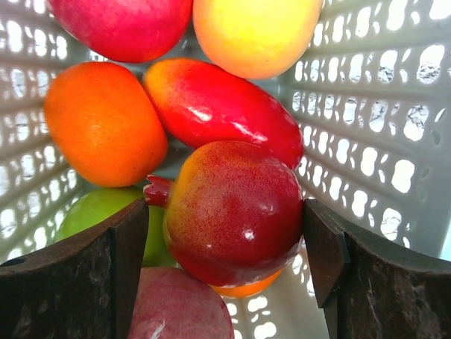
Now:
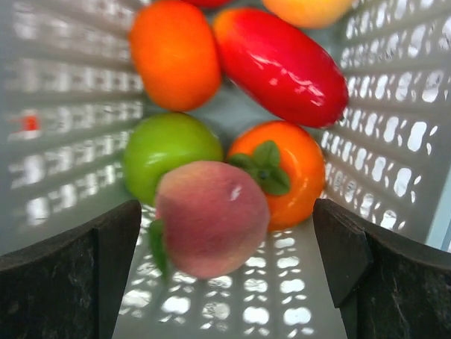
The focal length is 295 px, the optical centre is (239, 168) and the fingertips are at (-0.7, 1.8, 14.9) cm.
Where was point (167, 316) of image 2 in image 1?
out of view
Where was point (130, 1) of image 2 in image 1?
[43, 70]
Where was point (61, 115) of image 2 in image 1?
out of view
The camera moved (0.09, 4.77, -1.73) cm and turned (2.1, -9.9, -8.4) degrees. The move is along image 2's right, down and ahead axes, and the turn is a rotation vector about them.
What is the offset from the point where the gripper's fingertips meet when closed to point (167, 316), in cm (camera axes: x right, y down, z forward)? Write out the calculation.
Match in image 1: out of view, so can't triangulate
Estimated depth ≈ 15.2 cm
Right of the camera = (x - centre x) * depth / focal length = (167 - 239) * 15.2 / 295 = -3.7 cm
Down from the camera = (y - centre y) * depth / focal length = (316 - 168) * 15.2 / 295 = 7.6 cm
From the fingertips = (right, down, depth) - fingertips = (-3.7, 7.6, 15.2) - (-0.7, 1.8, 14.9) = (-3.0, 5.8, 0.3) cm
Would closing now pinch that exact spot? no
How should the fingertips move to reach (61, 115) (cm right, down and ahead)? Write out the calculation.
Match in image 1: out of view, so can't triangulate
Estimated depth ≈ 15.1 cm
Right of the camera ≈ -9.3 cm
Down from the camera ≈ -2.8 cm
From the fingertips = (right, down, depth) - fingertips = (-9.3, -2.8, 15.1) - (-0.7, 1.8, 14.9) = (-8.6, -4.6, 0.2) cm
Would closing now pinch that exact spot? no
